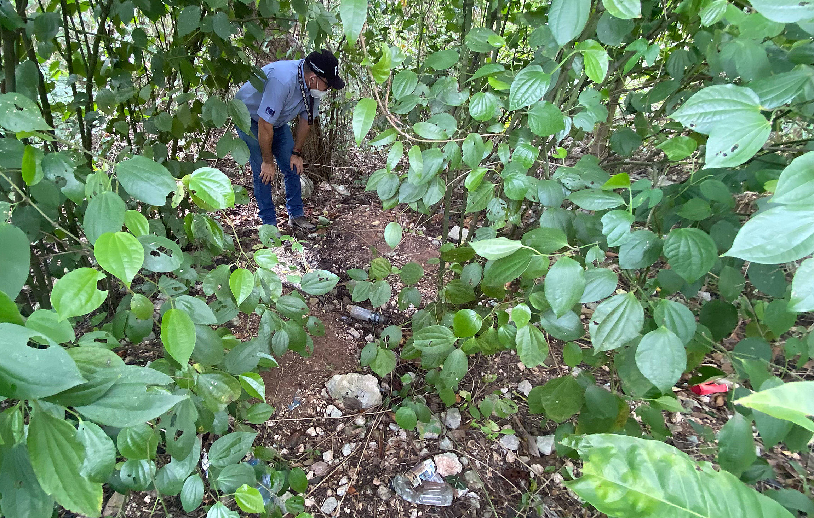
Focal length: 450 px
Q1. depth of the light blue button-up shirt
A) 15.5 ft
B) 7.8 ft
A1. B

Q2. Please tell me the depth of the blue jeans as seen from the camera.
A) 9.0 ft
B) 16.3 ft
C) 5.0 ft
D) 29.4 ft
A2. A

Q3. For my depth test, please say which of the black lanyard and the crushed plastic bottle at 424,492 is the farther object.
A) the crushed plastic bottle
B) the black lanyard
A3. B

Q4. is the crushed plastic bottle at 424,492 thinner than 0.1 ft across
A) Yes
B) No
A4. B

